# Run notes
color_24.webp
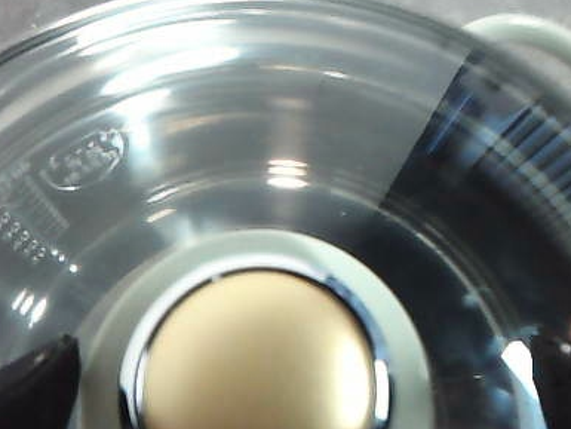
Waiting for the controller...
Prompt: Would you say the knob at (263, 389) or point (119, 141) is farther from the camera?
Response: Point (119, 141) sits farther back.

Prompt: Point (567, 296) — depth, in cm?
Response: Looks like 19.2 centimetres.

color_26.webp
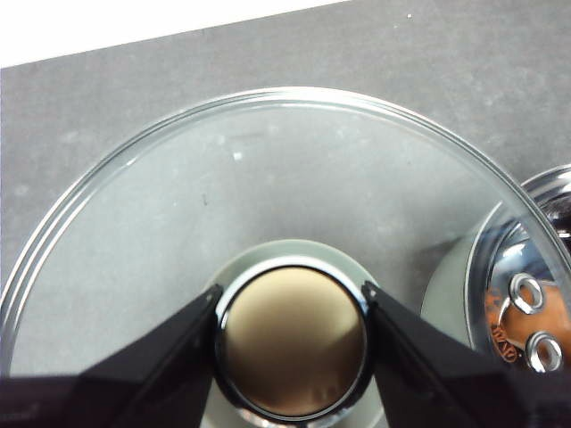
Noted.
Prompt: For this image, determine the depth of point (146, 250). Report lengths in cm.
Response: That's 44.4 centimetres.

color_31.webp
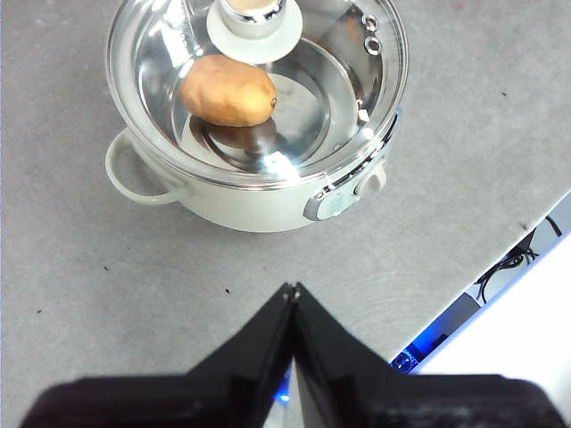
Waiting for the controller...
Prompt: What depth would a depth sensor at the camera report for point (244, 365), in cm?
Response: Roughly 8.1 centimetres.

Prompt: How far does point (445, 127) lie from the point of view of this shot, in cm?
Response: Roughly 47.4 centimetres from the viewpoint.

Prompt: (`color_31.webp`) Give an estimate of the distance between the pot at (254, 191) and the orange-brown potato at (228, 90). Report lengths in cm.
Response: 9.2 centimetres

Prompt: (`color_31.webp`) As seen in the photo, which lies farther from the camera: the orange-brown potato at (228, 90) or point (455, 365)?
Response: Point (455, 365) lies farther out.

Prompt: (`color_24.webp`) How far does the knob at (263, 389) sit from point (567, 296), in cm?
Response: Estimated: 11.7 centimetres.

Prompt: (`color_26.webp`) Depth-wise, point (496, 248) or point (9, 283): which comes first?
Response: Point (9, 283), I think.

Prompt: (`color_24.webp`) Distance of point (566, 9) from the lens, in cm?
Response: Point (566, 9) sits about 37.7 centimetres away.

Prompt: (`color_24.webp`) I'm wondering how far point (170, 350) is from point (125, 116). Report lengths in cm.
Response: That's roughly 11.4 centimetres.

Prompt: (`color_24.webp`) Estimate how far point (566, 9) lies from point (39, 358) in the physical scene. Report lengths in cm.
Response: approx 35.6 centimetres

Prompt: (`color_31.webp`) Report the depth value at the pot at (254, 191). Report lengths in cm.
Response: Around 30.8 centimetres.

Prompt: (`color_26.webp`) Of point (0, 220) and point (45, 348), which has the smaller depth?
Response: That's point (45, 348).

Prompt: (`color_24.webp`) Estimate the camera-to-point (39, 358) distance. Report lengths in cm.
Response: That's 11.9 centimetres.

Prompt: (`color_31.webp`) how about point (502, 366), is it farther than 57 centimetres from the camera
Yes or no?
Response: No

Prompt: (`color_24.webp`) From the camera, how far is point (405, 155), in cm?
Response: Somewhere near 21.6 centimetres.

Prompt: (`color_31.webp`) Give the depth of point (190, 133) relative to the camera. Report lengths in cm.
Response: Looks like 37.8 centimetres.

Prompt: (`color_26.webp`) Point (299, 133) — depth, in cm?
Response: 50.0 centimetres or so.

